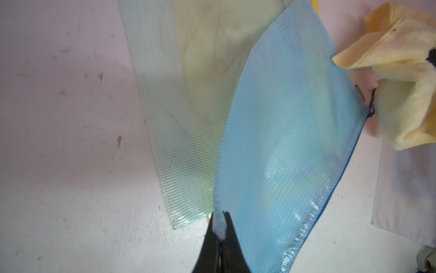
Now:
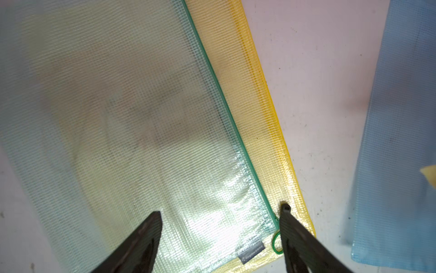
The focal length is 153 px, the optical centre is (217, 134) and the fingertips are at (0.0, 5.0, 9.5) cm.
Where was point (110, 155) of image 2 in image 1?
[213, 58]
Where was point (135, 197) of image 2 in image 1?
[226, 100]
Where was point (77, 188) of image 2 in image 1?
[180, 76]
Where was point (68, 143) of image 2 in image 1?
[181, 34]
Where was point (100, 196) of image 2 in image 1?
[198, 90]
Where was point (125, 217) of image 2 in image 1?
[215, 115]
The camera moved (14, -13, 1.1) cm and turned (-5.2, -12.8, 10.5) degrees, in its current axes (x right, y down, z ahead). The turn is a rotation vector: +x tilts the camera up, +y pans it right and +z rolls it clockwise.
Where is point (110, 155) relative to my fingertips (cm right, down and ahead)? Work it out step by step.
Same point in image 1: (213, 58)
Lens distortion: small
Without the rotation = (213, 58) rotated by (5.2, 12.8, -10.5) degrees = (232, 38)
Parallax in x = 232 - 110 = 122 px
Pixels from centre = 232 - 217 = 15 px
Depth = (focal length * move right - pixels from centre * move ahead) / parallax = (153 * 14 - 15 * 1.1) / 122 = (2142 - 16.5) / 122 = 2125.5 / 122 = 17.4 cm
Right of the camera ≈ -12.3 cm
Down from the camera ≈ 2.3 cm
From the fingertips = (right, down, depth) - fingertips = (-12.3, 2.3, 17.4) - (0.0, 5.0, 9.5) = (-12.3, -2.7, 7.9) cm
Between the fingers? no
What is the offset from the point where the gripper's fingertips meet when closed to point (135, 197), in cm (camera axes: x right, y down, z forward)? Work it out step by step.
Same point in image 1: (226, 100)
Lens distortion: small
Without the rotation = (226, 100) rotated by (5.2, 12.8, -10.5) degrees = (254, 79)
Parallax in x = 254 - 135 = 119 px
Pixels from centre = 254 - 217 = 37 px
Depth = (focal length * move right - pixels from centre * move ahead) / parallax = (153 * 14 - 37 * 1.1) / 119 = (2142 - 40.7) / 119 = 2101.3 / 119 = 17.7 cm
Right of the camera ≈ -9.6 cm
Down from the camera ≈ 6.8 cm
From the fingertips = (right, down, depth) - fingertips = (-9.6, 6.8, 17.7) - (0.0, 5.0, 9.5) = (-9.6, 1.8, 8.2) cm
Between the fingers? no
